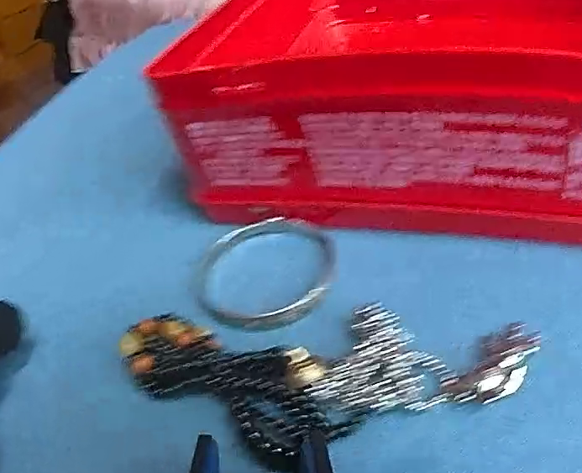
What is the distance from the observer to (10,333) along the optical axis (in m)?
0.162

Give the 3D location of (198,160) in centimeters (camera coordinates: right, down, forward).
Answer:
(-3.4, -2.8, 18.8)

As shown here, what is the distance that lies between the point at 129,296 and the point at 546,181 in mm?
153

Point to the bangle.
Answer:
(268, 283)

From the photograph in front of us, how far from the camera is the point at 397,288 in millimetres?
162

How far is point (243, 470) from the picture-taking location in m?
0.126

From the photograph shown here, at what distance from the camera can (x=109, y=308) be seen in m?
0.188

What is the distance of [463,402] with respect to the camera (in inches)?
4.98

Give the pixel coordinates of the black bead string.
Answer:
(251,392)

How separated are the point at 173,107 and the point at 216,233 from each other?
0.056 m

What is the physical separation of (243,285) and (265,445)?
6.5cm

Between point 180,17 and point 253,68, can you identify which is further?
point 180,17

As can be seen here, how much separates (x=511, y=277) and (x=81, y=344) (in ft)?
0.499

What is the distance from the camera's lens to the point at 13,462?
14.3 centimetres

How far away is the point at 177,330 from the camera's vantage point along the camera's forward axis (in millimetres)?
161

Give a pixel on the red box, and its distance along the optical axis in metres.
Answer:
[503,149], 0.143 metres

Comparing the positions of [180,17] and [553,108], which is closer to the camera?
[553,108]

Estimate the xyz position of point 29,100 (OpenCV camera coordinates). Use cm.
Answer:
(-130.1, -73.8, 233.3)

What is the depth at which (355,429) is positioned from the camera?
128 millimetres

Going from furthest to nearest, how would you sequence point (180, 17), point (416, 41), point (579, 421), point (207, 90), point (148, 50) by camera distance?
point (180, 17)
point (148, 50)
point (416, 41)
point (207, 90)
point (579, 421)
